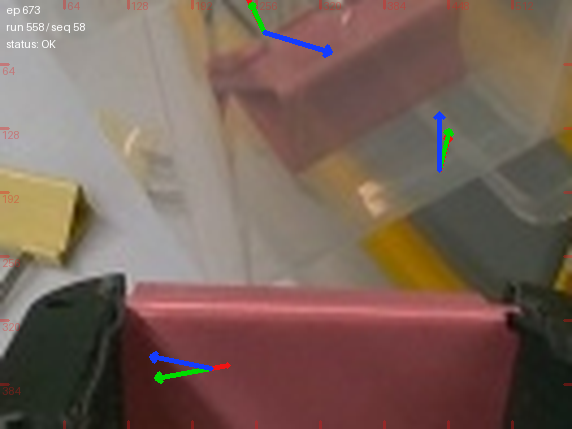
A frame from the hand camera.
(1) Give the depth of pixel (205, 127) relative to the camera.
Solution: 0.130 metres or so.
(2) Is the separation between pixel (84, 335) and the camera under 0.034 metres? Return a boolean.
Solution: False
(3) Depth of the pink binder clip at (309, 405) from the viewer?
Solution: 0.086 metres or so.
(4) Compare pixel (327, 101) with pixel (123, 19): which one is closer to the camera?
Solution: I'd say pixel (123, 19).
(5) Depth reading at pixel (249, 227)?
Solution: Looks like 0.151 metres.
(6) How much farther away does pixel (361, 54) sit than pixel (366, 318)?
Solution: Approximately 0.050 metres.
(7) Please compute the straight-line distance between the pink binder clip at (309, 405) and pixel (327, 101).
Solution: ~0.062 metres
